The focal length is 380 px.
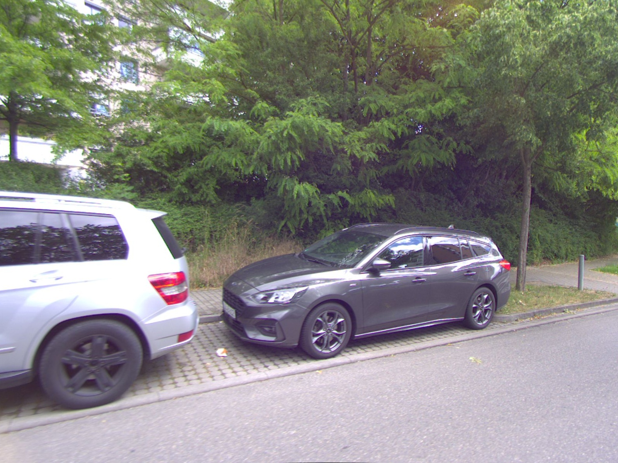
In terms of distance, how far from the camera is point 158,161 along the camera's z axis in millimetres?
9138

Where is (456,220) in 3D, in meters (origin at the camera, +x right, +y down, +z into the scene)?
(4.56, -0.33, 11.48)

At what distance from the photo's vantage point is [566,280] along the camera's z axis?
9.49 m

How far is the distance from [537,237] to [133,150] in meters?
13.2

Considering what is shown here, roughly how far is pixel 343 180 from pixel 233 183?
120 inches

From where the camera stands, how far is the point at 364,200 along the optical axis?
9.56 metres

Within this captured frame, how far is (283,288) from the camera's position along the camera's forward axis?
4.18 m

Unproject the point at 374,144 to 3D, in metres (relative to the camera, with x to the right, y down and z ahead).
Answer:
(1.39, -1.78, 8.04)

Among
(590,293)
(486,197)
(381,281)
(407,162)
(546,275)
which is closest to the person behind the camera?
(381,281)

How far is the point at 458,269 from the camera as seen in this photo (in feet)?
17.4

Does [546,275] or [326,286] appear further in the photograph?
[546,275]

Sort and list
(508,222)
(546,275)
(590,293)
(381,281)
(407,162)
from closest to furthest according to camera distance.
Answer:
1. (381,281)
2. (590,293)
3. (407,162)
4. (546,275)
5. (508,222)

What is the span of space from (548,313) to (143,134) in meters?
9.27

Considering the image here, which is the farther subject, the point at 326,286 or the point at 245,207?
the point at 245,207

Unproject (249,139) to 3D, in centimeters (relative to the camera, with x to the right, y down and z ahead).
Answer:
(-119, -179, 775)

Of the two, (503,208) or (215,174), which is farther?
(503,208)

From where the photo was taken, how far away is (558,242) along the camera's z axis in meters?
14.6

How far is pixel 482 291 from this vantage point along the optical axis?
5565 mm

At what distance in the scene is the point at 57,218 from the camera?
3.19m

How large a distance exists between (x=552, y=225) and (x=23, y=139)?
27.5 metres

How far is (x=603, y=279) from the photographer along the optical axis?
992 centimetres

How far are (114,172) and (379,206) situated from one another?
6.32 metres

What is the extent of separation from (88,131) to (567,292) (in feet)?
33.9
